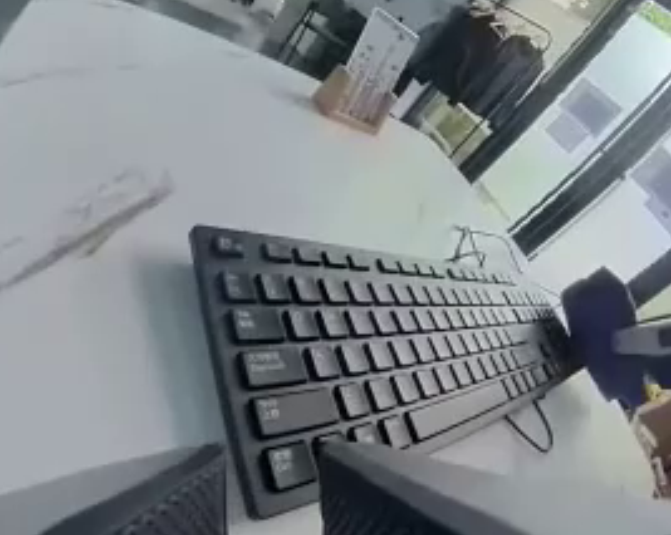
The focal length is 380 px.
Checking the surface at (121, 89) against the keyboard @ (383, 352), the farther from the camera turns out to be the surface at (121, 89).
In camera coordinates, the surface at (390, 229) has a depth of 352 mm.
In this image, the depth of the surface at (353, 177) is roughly 380 mm.
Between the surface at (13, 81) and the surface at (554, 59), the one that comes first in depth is the surface at (13, 81).
